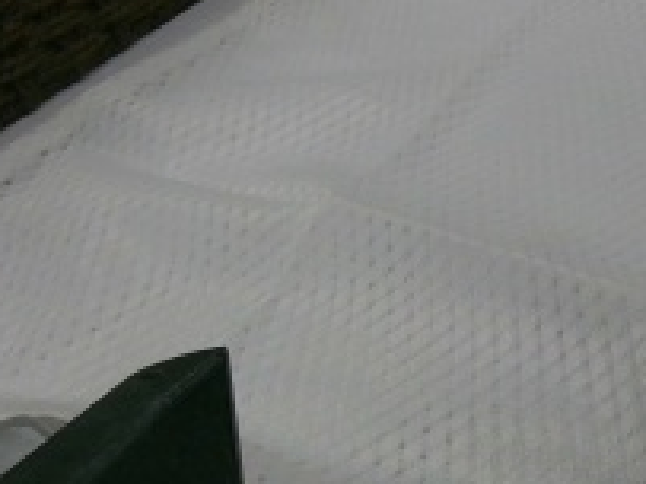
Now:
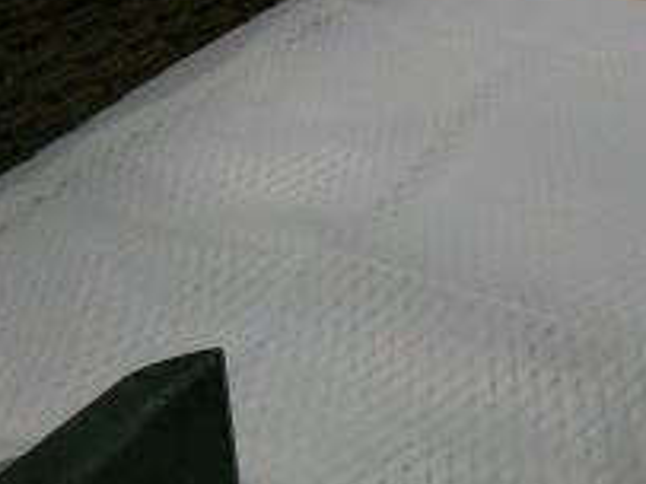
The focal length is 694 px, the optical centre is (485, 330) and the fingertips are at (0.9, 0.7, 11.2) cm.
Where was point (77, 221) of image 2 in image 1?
[84, 174]
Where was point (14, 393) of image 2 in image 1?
[21, 351]
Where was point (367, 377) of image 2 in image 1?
[384, 335]
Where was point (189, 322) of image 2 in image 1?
[199, 278]
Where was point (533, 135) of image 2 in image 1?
[557, 83]
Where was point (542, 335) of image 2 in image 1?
[569, 293]
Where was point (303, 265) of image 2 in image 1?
[318, 219]
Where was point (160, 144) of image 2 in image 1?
[169, 94]
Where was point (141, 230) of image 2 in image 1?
[150, 183]
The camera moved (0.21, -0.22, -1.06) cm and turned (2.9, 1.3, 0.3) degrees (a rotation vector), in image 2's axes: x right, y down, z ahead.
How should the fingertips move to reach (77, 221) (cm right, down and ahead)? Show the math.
Same point in image 1: (84, 174)
Lens distortion: small
Corrected for the turn = (84, 174) rotated by (-2.9, -1.3, -0.3) degrees = (66, 211)
Shift in x = 66 - 77 = -11 px
Pixels from centre = 66 - 485 = -419 px
Depth = (focal length · move right - pixels from centre · move ahead) / shift = (694 · 0.21 - (-419) · (-1.06)) / (-11) = (145.74 - 444.14) / (-11) = -298.4 / (-11) = 27.1 cm
Right of the camera ≈ -16.1 cm
Down from the camera ≈ -4.3 cm
From the fingertips = (right, down, depth) - fingertips = (-16.1, -4.3, 27.1) - (0.9, 0.7, 11.2) = (-17.0, -5.0, 15.9) cm
Would the fingertips close on that exact spot? no
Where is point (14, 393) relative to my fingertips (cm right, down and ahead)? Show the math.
Same point in image 1: (21, 351)
Lens distortion: small
Corrected for the turn = (21, 351) rotated by (-2.9, -1.3, -0.3) degrees = (-3, 389)
Shift in x = -3 - 14 = -17 px
Pixels from centre = -3 - 485 = -488 px
Depth = (focal length · move right - pixels from centre · move ahead) / shift = (694 · 0.21 - (-488) · (-1.06)) / (-17) = (145.74 - 517.28) / (-17) = -371.54 / (-17) = 21.9 cm
Right of the camera ≈ -15.1 cm
Down from the camera ≈ 2.0 cm
From the fingertips = (right, down, depth) - fingertips = (-15.1, 2.0, 21.9) - (0.9, 0.7, 11.2) = (-16.0, 1.3, 10.7) cm
Would the fingertips close on that exact spot? no
